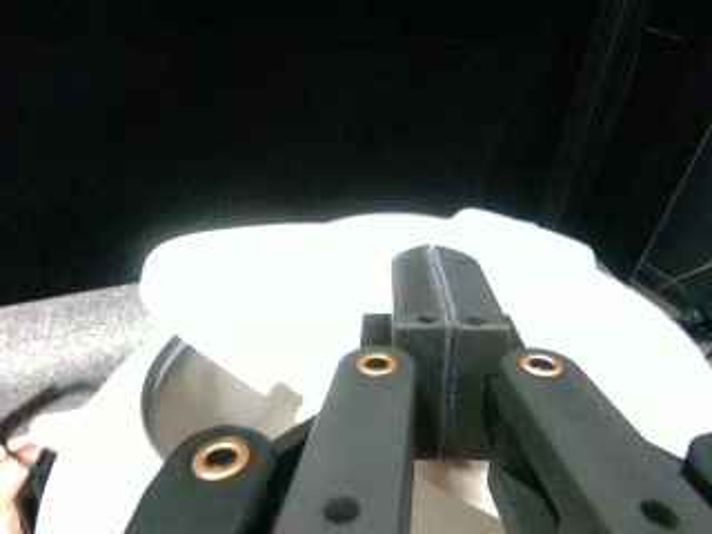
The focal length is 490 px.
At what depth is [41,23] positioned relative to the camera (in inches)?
33.60

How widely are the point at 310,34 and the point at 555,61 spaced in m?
0.619

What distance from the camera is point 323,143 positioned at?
1.136m

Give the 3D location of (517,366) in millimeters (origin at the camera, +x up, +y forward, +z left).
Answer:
(-15, 72, -24)

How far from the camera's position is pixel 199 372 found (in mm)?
190

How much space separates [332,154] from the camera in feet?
3.816

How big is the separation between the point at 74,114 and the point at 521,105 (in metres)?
1.012

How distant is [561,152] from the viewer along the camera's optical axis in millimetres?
1332

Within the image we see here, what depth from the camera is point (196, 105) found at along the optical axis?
1.005 metres

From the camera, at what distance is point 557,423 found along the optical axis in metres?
0.059

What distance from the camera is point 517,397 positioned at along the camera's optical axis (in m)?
0.066

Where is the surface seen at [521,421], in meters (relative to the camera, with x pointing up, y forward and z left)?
(-0.021, 0.064, -0.023)

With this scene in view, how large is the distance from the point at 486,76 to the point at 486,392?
1.200 meters

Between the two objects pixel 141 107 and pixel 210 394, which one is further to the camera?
pixel 141 107

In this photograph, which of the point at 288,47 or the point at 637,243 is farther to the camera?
the point at 637,243

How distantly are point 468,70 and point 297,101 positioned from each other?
40.9 cm

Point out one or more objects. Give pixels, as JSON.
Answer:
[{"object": "bright white lid", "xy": [279, 277]}]

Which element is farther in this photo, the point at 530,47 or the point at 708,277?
the point at 708,277
